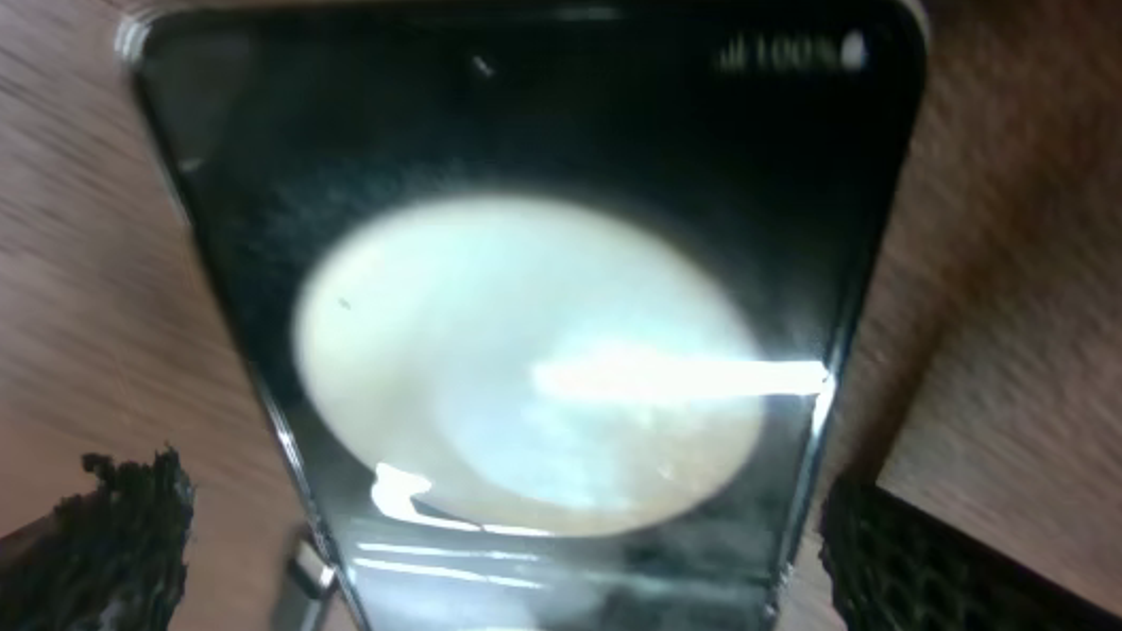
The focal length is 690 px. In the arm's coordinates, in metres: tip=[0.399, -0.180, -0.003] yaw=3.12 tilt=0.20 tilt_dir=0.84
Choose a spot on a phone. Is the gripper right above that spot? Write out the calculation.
Phone: at (532, 179)
Spot straight below the gripper: (514, 511)
Offset right in the image ≈ 0.001 m
Offset up in the image ≈ 0.051 m
Image right, in the arm's axes = (cos(yaw), sin(yaw)) = (cos(3.12), sin(3.12)) = (-1.000, 0.022)
Image up, in the arm's axes = (-sin(yaw), cos(yaw)) = (-0.022, -1.000)
Move = offset right × image right + offset up × image up = 0.001 × (-1.000, 0.022) + 0.051 × (-0.022, -1.000) = (-0.002, -0.051) m
New position = tip + move = (0.399, -0.180) + (-0.002, -0.051) = (0.397, -0.231) m
Distance to move = √((-0.002)² + (-0.051)²) = 0.051 m
Lined up (within 0.02 m)? 0.051 ≥ 0.02, so no
